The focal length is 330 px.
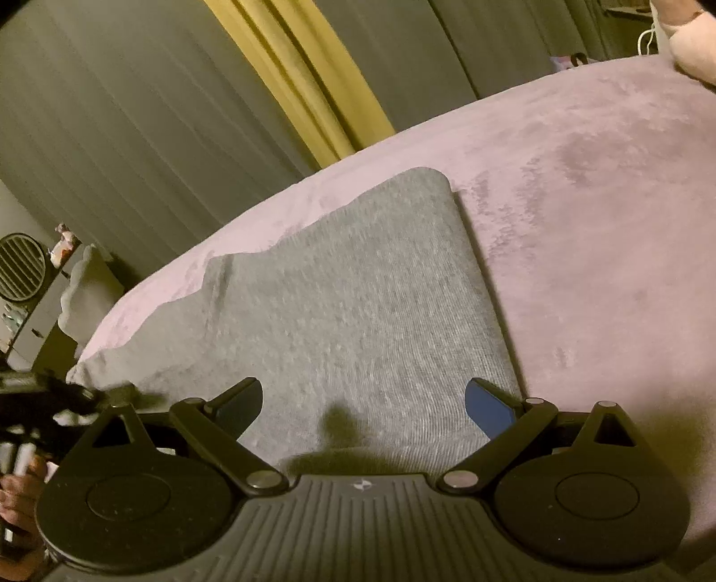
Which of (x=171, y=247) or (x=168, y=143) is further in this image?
(x=171, y=247)

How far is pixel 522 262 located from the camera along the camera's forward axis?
20.4 centimetres

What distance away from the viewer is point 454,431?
0.14 m

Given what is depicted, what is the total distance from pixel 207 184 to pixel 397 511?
5.184ft

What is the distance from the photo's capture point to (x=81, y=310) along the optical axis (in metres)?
1.28

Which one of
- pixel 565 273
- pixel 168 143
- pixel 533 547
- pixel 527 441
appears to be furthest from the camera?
pixel 168 143

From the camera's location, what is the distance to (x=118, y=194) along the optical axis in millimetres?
1323

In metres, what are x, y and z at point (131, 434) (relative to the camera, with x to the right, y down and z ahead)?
(-0.056, 0.031, 0.062)

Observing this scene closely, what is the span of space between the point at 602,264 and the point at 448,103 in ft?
3.73

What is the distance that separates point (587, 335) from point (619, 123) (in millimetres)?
259

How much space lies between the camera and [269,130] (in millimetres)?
1155

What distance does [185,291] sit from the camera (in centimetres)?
49.8

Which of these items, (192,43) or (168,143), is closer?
(192,43)

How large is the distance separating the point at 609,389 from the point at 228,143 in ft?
4.75

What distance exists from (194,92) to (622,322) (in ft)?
4.80

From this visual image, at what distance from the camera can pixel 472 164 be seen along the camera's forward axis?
304 mm

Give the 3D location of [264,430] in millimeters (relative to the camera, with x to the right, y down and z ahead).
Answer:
(-72, 92, 228)

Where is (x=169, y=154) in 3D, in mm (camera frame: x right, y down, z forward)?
(-865, -681, 1203)

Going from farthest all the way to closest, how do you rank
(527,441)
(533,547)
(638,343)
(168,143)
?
(168,143) → (638,343) → (527,441) → (533,547)

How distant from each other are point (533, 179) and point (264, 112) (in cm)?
119.0

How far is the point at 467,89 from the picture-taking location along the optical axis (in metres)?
0.98

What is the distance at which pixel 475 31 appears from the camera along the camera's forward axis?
2.657 feet

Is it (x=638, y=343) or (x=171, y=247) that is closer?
(x=638, y=343)
